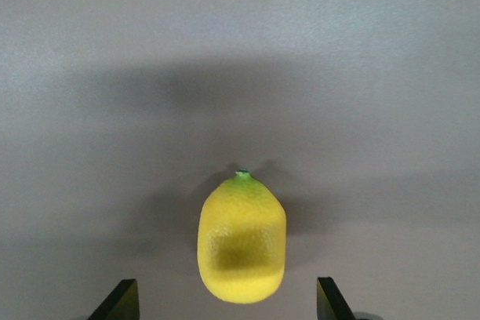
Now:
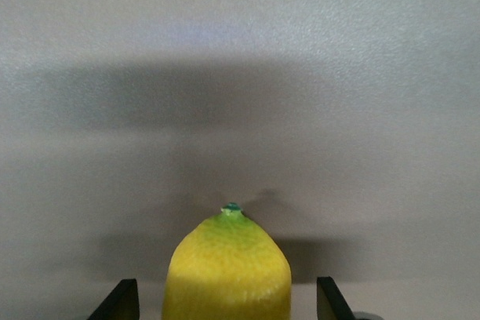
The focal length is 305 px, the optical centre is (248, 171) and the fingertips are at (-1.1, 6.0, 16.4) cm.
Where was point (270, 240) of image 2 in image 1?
[271, 194]
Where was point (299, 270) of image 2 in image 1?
[295, 220]
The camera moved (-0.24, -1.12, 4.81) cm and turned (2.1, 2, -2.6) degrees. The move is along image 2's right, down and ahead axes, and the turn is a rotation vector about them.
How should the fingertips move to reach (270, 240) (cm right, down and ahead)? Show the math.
Same point in image 1: (271, 194)
Lens distortion: small
Corrected for the turn = (271, 194) rotated by (-2.1, -2, 2.6) degrees = (259, 206)
Shift in y = 206 - 240 = -34 px
Pixels from centre = 206 - 171 = 35 px
Depth = (focal length * move down - pixels from centre * move ahead) / shift = (305 * (-1.12) - 35 * 4.81) / (-34) = (-341.6 - 168.35) / (-34) = -509.95 / (-34) = 15.0 cm
Right of the camera = (x - centre x) * depth / focal length = (270 - 248) * 15.0 / 305 = 1.1 cm
Down from the camera = (y - centre y) * depth / focal length = (240 - 171) * 15.0 / 305 = 3.4 cm
Offset = (right, down, depth) - fingertips = (1.1, 3.4, 15.0) - (-1.1, 6.0, 16.4) = (2.2, -2.6, -1.4) cm
Between the fingers? no
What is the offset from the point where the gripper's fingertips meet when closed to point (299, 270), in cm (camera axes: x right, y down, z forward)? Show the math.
Same point in image 1: (295, 220)
Lens distortion: small
Corrected for the turn = (295, 220) rotated by (-2.1, -2, 2.6) degrees = (282, 233)
Shift in y = 233 - 270 = -37 px
Pixels from centre = 233 - 171 = 62 px
Depth = (focal length * move down - pixels from centre * move ahead) / shift = (305 * (-1.12) - 62 * 4.81) / (-37) = (-341.6 - 298.22) / (-37) = -639.82 / (-37) = 17.3 cm
Right of the camera = (x - centre x) * depth / focal length = (299 - 248) * 17.3 / 305 = 2.9 cm
Down from the camera = (y - centre y) * depth / focal length = (270 - 171) * 17.3 / 305 = 5.6 cm
Offset = (right, down, depth) - fingertips = (2.9, 5.6, 17.3) - (-1.1, 6.0, 16.4) = (4.0, -0.4, 0.9) cm
Between the fingers? maybe
